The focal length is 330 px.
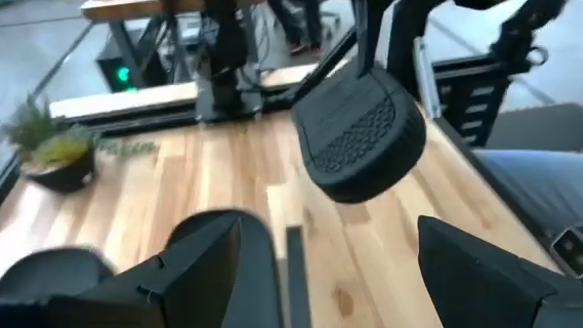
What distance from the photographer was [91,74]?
2998mm

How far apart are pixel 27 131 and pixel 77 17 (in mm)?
4695

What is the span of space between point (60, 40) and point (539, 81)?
4591mm

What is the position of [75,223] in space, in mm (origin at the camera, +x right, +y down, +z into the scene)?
(-312, 87, 486)

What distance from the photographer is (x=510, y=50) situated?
0.689m

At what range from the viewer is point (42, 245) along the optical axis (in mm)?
461

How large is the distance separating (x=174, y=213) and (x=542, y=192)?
0.535m

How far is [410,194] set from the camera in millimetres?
473

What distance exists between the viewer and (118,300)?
2.22 inches

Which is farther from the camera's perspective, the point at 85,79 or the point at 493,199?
the point at 85,79

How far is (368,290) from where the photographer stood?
0.371 meters

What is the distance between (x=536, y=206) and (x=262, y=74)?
570 millimetres

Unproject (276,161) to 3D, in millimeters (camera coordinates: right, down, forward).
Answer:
(-25, -4, 554)

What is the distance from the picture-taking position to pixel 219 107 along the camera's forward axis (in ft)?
2.153

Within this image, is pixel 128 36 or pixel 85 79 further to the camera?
pixel 85 79

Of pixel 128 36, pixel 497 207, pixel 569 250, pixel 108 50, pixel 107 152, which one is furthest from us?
pixel 108 50

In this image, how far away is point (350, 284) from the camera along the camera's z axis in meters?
0.378

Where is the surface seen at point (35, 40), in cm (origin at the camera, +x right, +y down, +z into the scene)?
(-280.0, -134.9, 375.2)

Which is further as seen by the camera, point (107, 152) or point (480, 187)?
point (107, 152)

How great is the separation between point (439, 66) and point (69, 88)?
9.985ft

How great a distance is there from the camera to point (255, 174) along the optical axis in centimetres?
53.4

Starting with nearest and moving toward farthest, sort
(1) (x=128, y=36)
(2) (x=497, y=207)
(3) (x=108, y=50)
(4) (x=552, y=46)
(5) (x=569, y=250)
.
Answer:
1. (5) (x=569, y=250)
2. (2) (x=497, y=207)
3. (1) (x=128, y=36)
4. (3) (x=108, y=50)
5. (4) (x=552, y=46)

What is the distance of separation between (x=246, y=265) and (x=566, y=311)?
171 millimetres
